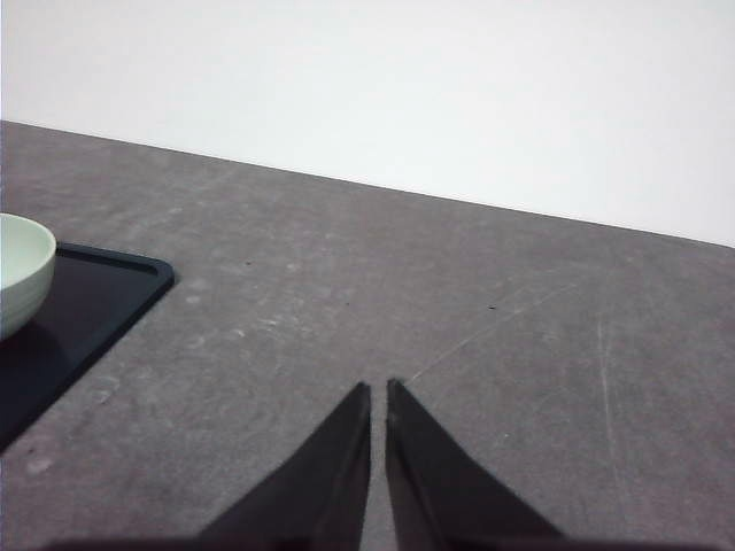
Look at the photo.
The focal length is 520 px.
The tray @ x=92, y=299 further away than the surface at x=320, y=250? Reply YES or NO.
NO
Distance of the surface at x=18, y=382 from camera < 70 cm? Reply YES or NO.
YES
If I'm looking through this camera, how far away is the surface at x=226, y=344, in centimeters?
Approximately 36.6 cm
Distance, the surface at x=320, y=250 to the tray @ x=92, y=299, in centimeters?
Approximately 20.9 cm
